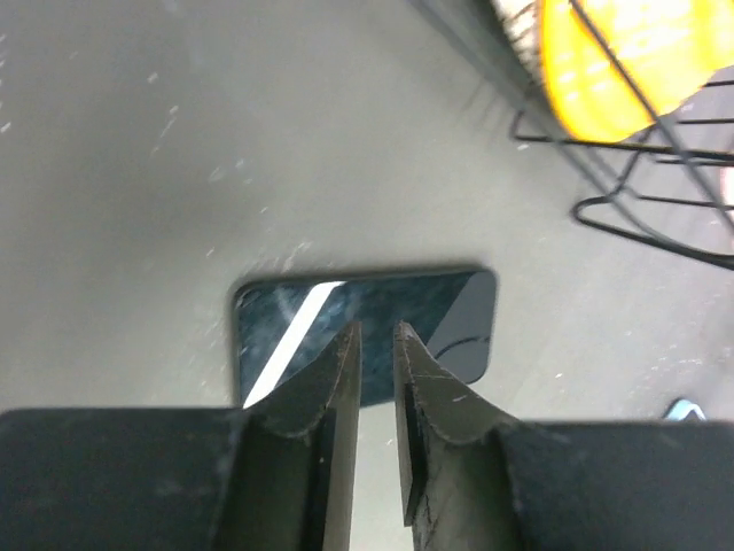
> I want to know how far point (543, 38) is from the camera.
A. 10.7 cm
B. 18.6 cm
B.
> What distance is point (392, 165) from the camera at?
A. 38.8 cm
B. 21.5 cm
B.
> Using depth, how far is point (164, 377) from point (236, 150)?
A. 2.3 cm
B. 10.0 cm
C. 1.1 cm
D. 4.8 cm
B.
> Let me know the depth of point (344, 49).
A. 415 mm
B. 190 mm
B.
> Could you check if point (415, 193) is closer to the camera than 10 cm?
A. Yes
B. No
B.
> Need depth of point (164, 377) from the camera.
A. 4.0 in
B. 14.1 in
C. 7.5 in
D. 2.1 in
C.
